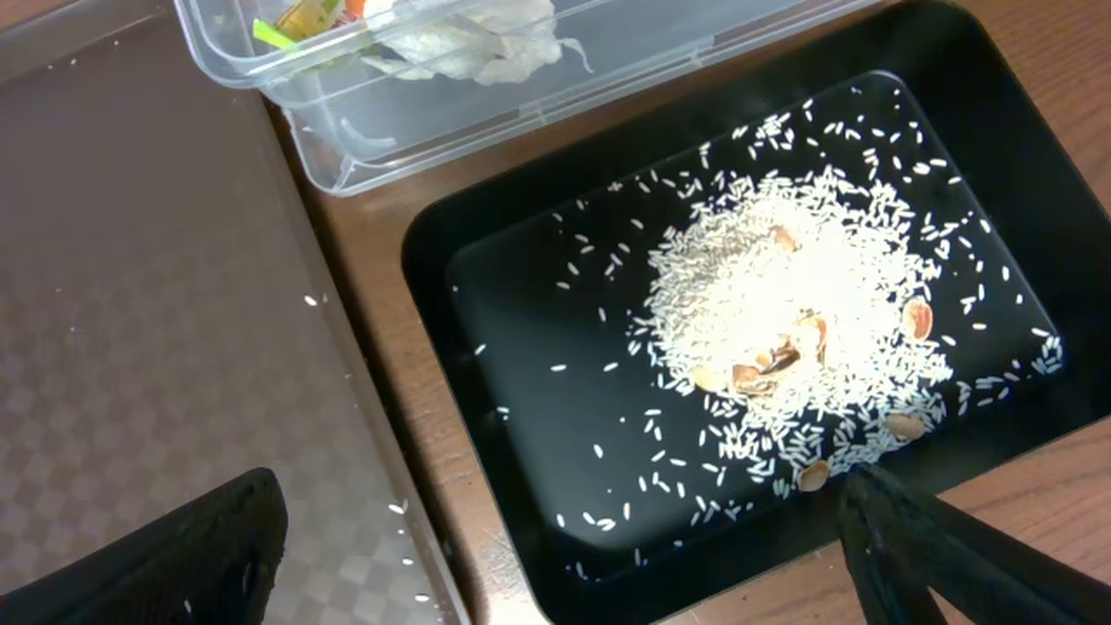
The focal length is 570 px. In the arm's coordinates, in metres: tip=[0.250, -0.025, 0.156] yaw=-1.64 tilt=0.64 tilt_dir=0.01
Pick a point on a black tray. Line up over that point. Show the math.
Black tray: pixel (483, 240)
Going straight down, the gripper lands at: (571, 463)
Offset right in the picture ≈ -0.043 m
Offset up in the picture ≈ 0.104 m
Picture right, in the arm's axes = (cos(yaw), sin(yaw)) = (cos(-1.64), sin(-1.64)) = (-0.069, -0.998)
Picture up, in the arm's axes = (-sin(yaw), cos(yaw)) = (0.998, -0.069)
Move = offset right × picture right + offset up × picture up = -0.043 × (-0.069, -0.998) + 0.104 × (0.998, -0.069) = (0.107, 0.036) m
Target = tip + move = (0.250, -0.025) + (0.107, 0.036) = (0.357, 0.011) m
Length of the move = √(0.107² + 0.036²) = 0.113 m
Lined up before the move (within 0.02 m)? 0.113 ≥ 0.02, so no
